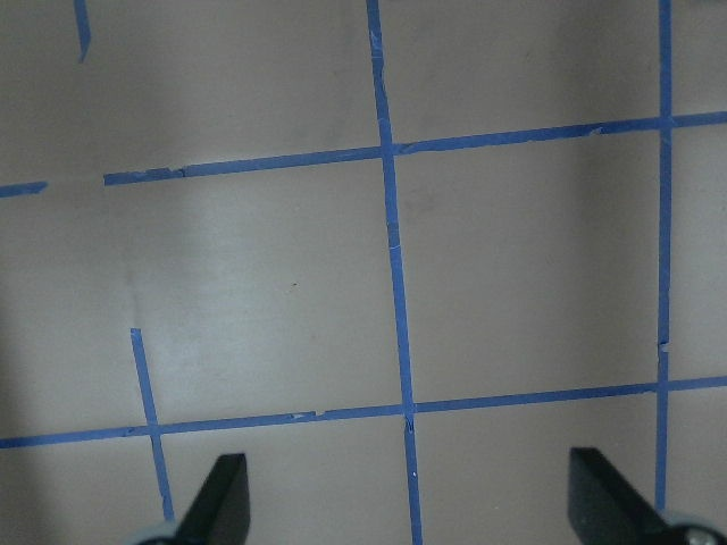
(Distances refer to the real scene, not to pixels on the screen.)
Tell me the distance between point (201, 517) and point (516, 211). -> 40.2 cm
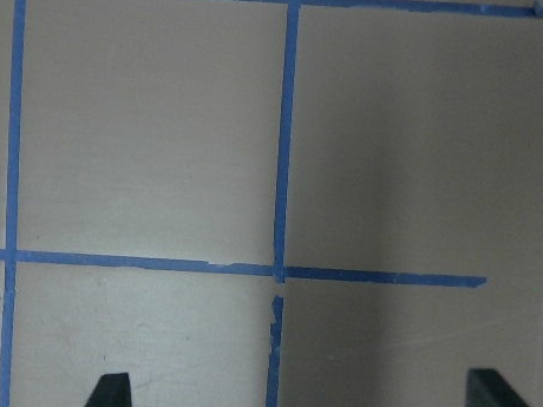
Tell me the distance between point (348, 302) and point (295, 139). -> 15.1 cm
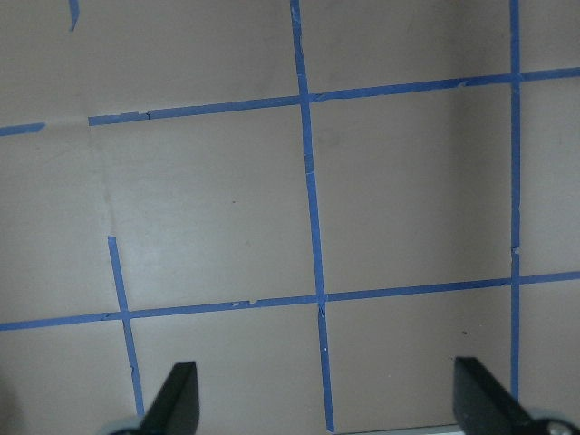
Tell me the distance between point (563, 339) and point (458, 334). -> 13.3 cm
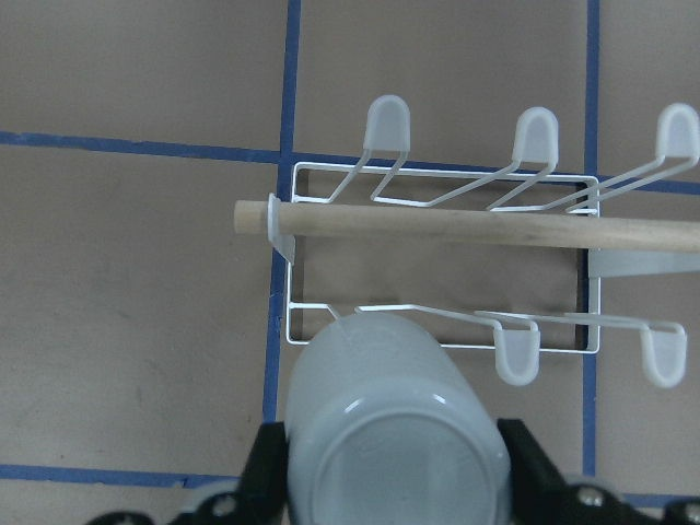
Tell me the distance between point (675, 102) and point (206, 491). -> 46.2 cm
